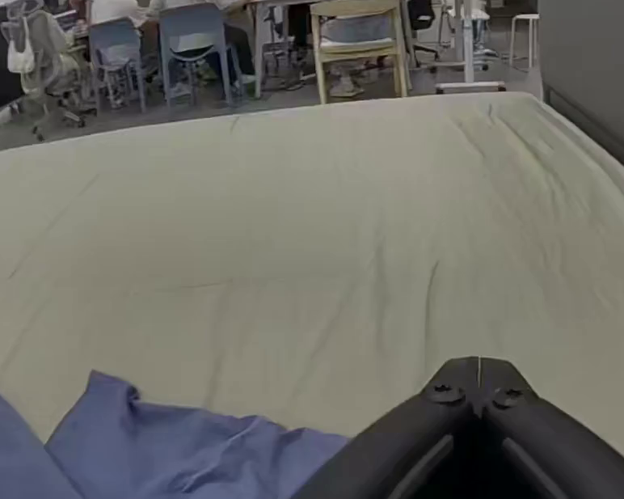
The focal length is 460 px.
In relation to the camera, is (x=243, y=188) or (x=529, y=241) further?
(x=243, y=188)

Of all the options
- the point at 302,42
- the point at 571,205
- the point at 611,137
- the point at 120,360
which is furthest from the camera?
the point at 302,42

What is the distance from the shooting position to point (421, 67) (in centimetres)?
374.0

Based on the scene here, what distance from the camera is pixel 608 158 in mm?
687

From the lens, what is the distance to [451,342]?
0.438 meters

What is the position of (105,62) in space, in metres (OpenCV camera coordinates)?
(-1.719, -1.330, 3.302)

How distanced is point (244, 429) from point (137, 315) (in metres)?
0.253

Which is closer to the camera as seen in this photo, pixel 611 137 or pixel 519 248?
pixel 519 248

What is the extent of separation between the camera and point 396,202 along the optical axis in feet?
2.279

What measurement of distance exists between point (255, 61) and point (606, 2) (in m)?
3.131

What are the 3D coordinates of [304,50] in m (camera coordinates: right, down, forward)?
(-0.159, -1.930, 4.334)

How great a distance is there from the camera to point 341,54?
2648 millimetres

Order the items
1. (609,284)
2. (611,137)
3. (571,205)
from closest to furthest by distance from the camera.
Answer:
(609,284) < (571,205) < (611,137)

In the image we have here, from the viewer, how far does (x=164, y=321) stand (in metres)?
0.554

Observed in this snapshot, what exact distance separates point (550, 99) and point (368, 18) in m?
1.812

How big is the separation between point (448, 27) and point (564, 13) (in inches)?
153.30

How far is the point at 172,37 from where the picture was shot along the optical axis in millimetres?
2885

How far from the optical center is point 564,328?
0.409m

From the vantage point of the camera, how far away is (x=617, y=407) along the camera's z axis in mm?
318

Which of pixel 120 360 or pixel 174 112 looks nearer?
pixel 120 360

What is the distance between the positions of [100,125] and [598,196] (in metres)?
3.827

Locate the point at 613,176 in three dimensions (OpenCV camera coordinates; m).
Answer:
(0.490, -0.112, 0.633)

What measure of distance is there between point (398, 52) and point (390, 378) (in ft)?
8.610
